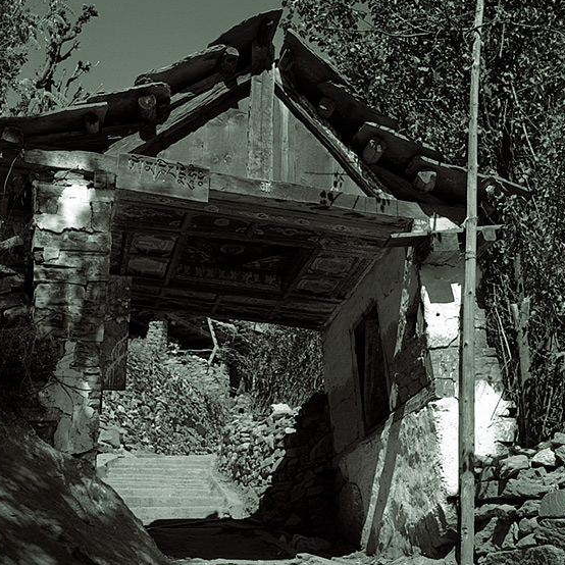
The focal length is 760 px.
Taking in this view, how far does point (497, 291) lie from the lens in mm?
8062

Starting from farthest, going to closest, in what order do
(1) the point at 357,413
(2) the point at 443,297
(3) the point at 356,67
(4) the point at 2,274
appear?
(3) the point at 356,67 → (1) the point at 357,413 → (2) the point at 443,297 → (4) the point at 2,274

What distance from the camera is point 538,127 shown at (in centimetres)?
884

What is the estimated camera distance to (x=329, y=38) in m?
12.4

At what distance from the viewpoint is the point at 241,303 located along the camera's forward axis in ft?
33.9

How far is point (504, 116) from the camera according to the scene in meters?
8.69

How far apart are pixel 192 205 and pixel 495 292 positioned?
10.9ft

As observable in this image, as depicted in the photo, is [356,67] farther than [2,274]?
Yes

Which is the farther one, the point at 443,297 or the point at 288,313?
the point at 288,313

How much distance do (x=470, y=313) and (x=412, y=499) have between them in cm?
191

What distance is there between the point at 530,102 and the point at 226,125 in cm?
386

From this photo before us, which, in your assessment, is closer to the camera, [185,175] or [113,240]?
[185,175]

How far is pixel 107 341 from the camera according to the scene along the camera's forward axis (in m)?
7.66

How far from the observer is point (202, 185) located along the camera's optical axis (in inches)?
280

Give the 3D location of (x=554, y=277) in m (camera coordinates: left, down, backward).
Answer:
(-2.79, -0.05, -7.77)

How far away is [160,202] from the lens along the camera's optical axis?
7.25 metres

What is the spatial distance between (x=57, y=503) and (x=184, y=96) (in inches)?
169

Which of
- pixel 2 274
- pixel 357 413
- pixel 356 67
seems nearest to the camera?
pixel 2 274

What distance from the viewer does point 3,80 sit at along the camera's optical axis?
555 inches

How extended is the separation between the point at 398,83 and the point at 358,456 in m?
5.60

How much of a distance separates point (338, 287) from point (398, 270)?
152 centimetres

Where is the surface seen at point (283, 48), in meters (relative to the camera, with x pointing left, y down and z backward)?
(-0.01, -2.44, -7.86)

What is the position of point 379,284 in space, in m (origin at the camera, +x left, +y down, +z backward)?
(-1.14, 0.02, -8.87)
